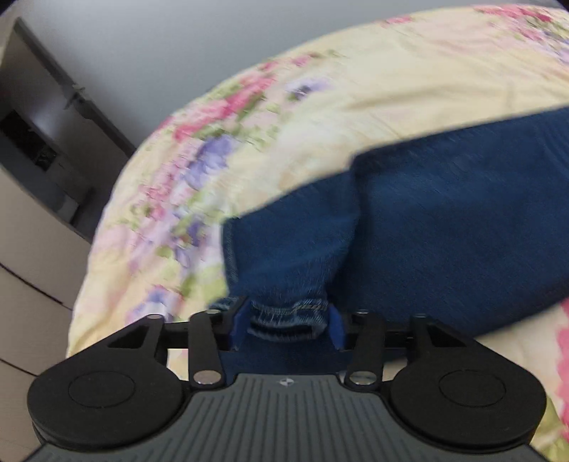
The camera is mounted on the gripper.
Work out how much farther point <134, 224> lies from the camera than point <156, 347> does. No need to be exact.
Roughly 294 mm.
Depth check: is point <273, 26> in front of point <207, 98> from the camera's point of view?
No.
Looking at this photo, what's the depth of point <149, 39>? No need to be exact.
It's about 1202 mm away.
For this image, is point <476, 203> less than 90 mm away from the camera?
No.
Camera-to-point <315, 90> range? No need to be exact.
The camera is 350 mm from point <315, 90>.
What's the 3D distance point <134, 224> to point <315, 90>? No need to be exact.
Just about 346 mm.
